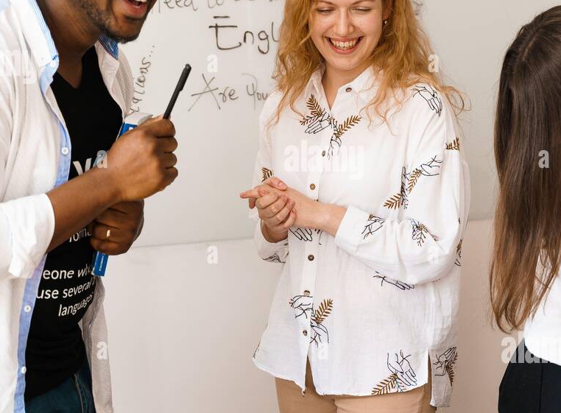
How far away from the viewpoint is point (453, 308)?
1851mm

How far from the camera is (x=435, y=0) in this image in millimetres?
2608

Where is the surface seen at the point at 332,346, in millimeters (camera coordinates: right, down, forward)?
(116, 311, 1829)

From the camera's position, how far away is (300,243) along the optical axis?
191cm

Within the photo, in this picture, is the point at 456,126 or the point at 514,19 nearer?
the point at 456,126

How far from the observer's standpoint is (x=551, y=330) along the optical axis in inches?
57.0

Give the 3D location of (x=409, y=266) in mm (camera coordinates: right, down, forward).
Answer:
(276, 129, 1745)

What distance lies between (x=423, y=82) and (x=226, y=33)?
2.40 ft

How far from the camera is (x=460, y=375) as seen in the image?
275 cm

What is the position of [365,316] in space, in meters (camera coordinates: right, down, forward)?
(0.19, 0.24, 1.82)

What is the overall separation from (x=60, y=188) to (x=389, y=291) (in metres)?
0.83

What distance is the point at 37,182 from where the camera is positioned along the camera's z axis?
131 cm

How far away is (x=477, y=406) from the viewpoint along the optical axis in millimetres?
2787

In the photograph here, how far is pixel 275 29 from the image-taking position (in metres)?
2.40

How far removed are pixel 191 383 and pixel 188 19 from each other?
1.05m

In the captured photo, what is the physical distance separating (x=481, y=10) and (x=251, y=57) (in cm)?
83

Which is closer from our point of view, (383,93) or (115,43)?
(115,43)

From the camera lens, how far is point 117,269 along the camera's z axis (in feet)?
7.58

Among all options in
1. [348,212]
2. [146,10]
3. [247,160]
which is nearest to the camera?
[146,10]

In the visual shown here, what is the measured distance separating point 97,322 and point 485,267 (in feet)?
5.14

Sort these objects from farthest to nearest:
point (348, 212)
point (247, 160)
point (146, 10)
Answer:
point (247, 160)
point (348, 212)
point (146, 10)

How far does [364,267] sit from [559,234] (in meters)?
0.53

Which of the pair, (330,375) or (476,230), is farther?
(476,230)
